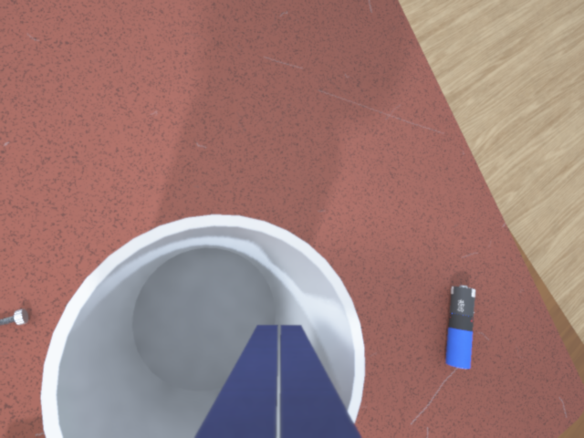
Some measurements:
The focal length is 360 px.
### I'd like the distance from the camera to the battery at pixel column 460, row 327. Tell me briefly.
Depth: 22.8 centimeters.

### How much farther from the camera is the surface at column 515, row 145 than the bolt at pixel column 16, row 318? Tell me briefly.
Just about 124.7 centimeters.

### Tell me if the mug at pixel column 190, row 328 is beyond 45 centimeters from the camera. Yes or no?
No

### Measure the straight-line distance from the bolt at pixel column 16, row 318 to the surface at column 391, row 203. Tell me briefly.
That's roughly 21.8 centimeters.

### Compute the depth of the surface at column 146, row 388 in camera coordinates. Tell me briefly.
It's roughly 16.2 centimeters from the lens.

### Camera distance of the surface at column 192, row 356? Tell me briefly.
Approximately 19.2 centimeters.

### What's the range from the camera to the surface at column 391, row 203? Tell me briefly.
Close to 24.1 centimeters.

